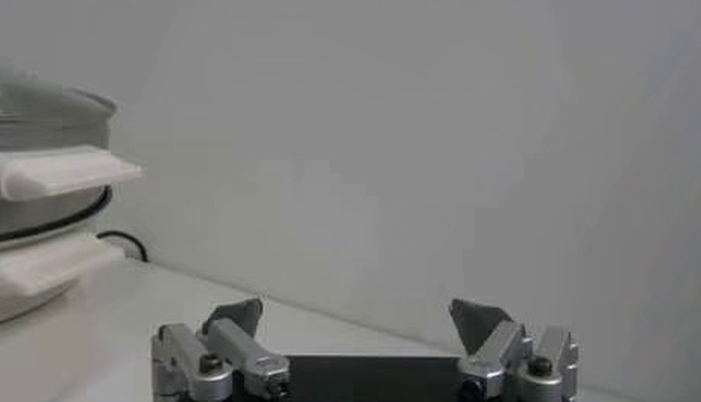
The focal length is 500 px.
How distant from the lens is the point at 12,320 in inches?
11.91

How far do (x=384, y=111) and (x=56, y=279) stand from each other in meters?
0.361

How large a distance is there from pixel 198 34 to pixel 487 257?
1.375 feet

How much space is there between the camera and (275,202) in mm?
595

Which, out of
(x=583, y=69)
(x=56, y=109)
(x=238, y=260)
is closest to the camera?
(x=56, y=109)

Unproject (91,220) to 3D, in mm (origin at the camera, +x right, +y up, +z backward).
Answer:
(-182, -14, -347)

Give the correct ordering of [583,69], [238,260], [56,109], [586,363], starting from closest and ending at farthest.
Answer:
[56,109]
[583,69]
[586,363]
[238,260]

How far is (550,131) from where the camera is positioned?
1.658 feet

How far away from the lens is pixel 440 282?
1.847 ft

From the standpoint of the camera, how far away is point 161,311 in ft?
1.716

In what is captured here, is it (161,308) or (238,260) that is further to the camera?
(238,260)

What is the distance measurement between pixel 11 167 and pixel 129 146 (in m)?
0.396

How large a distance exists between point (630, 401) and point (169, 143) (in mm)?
595

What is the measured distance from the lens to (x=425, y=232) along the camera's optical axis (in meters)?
0.557

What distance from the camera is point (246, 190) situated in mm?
602

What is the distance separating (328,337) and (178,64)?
0.368 meters

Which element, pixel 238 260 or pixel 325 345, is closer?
pixel 325 345

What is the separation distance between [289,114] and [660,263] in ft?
1.361

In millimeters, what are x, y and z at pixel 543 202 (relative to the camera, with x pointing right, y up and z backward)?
(197, -1, -519)

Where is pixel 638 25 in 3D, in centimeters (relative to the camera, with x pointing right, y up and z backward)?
(26.6, 16.3, -47.0)

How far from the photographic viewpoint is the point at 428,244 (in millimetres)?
558

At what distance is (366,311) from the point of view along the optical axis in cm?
59.0

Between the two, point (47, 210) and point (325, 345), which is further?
point (325, 345)
